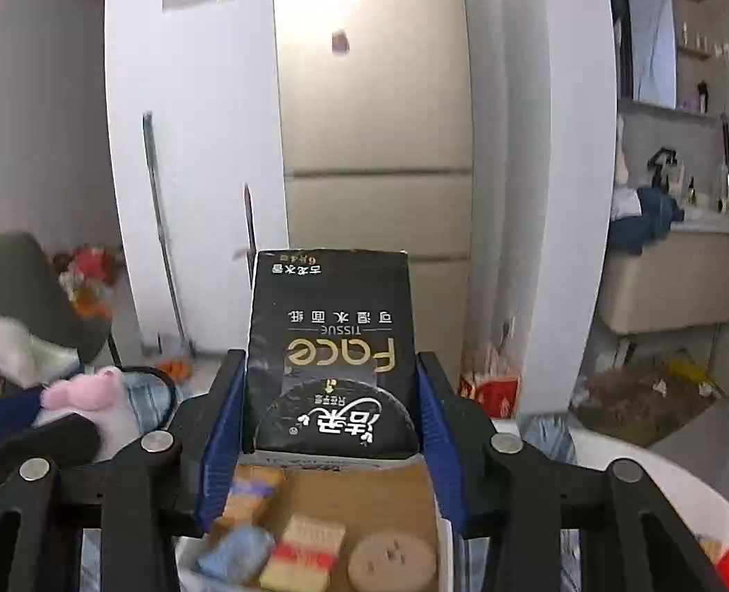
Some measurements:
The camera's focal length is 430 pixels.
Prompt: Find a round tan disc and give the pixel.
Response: (392, 555)

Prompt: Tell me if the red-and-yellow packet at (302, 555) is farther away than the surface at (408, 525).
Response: No.

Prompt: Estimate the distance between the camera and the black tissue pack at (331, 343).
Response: ~112 millimeters.

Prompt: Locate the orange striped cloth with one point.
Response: I don't see the orange striped cloth anywhere in the frame.

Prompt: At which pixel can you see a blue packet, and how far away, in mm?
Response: (238, 551), 334 millimeters

